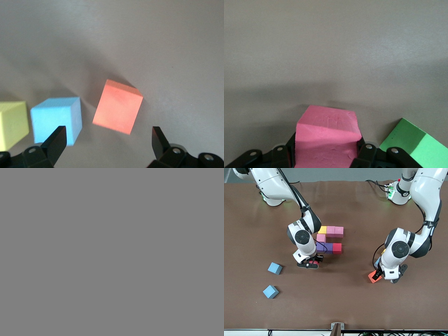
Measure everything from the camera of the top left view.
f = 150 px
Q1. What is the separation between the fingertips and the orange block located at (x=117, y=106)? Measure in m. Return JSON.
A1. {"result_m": 0.056}

